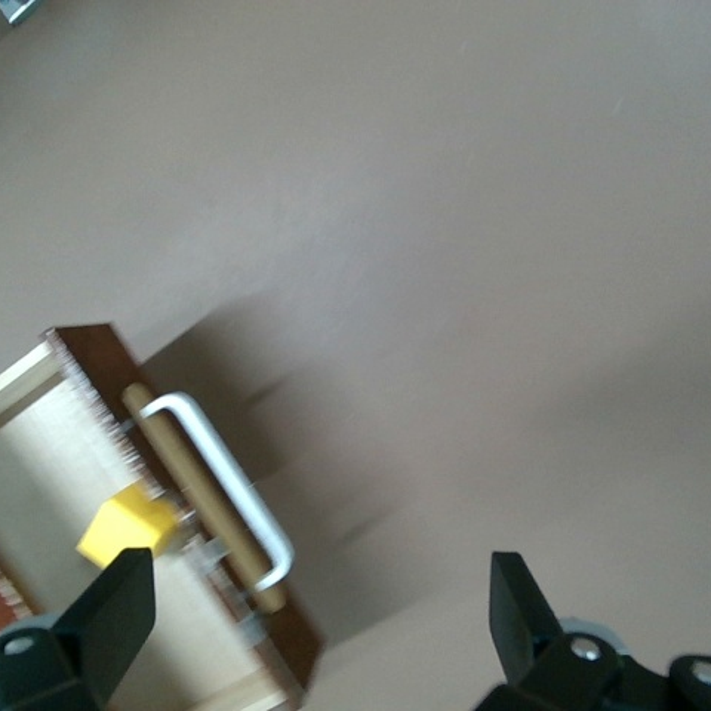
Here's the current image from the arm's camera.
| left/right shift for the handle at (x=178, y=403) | Left 5.0 inches. |
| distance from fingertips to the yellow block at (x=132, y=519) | 12.5 inches. |
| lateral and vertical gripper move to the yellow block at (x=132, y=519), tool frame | Left 6.4 inches, then down 3.6 inches. |
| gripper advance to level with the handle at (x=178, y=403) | 10.7 inches. |
